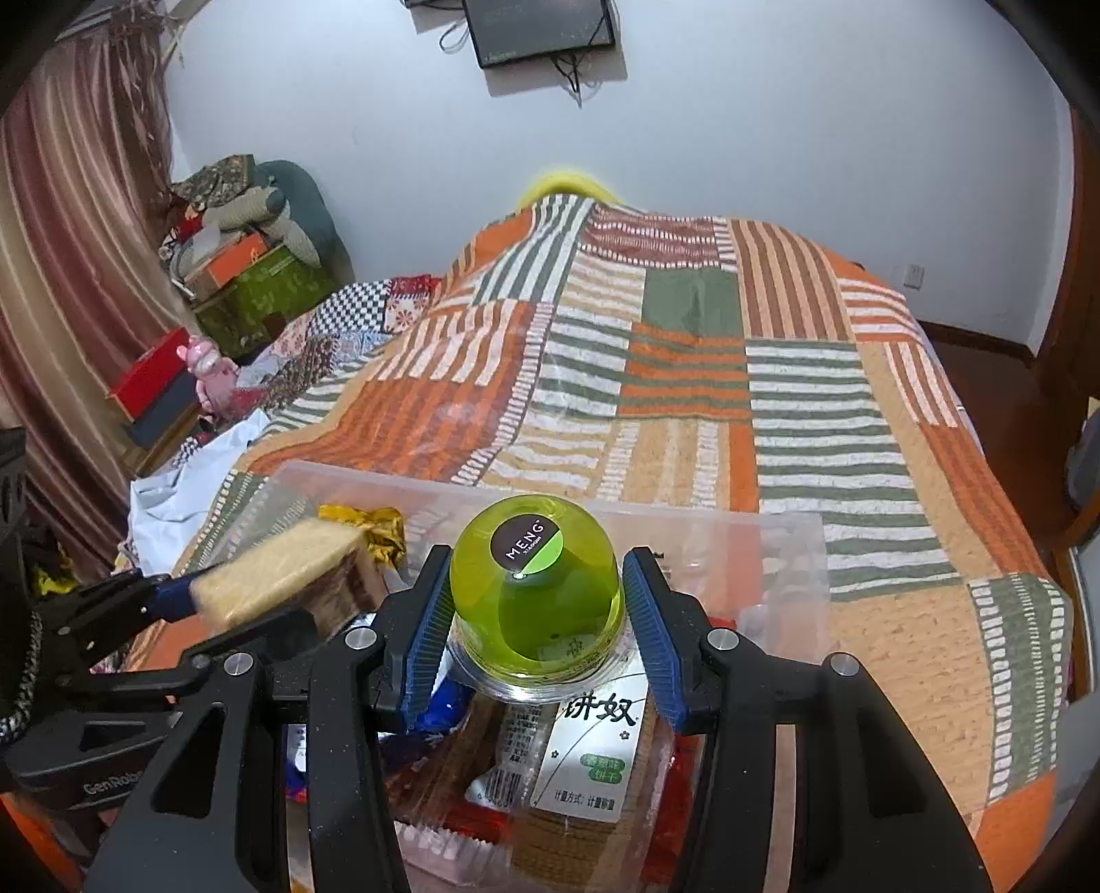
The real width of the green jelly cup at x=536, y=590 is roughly 41 mm.
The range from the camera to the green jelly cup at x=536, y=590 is 89 mm.
